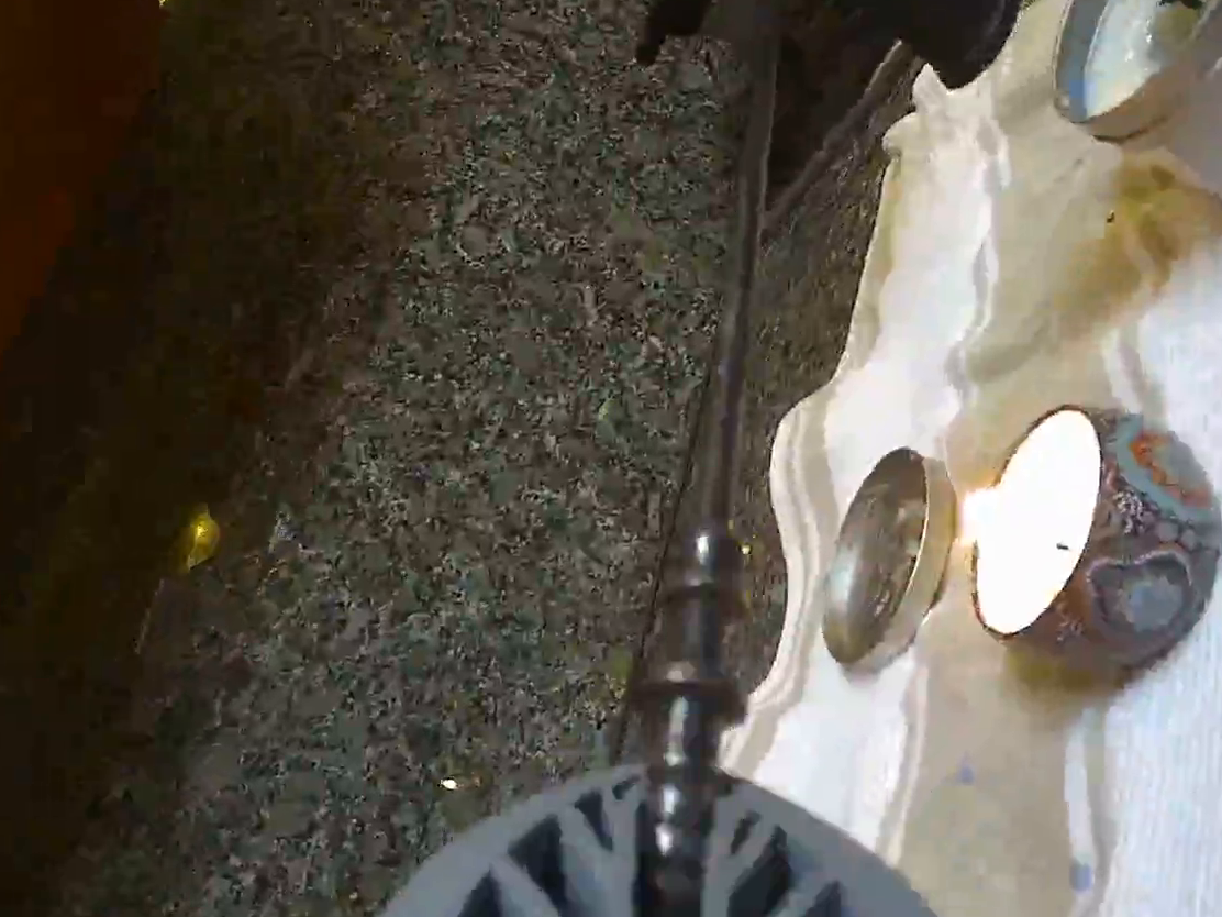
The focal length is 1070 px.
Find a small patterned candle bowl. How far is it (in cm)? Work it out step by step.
Position in the image: (1099, 526)
Edge pixels: (1081, 668), (1101, 410)
Span in pixels = sqrt((1101 - 1081)^2 + (668 - 410)^2) = 259 px
Real span: about 5.8 cm
Depth = focal length * real span / span in pixels = 1070 * 5.8 / 259 = 24.0 cm
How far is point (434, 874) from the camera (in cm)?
9.5
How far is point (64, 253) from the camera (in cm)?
69.0
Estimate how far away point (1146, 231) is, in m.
0.306
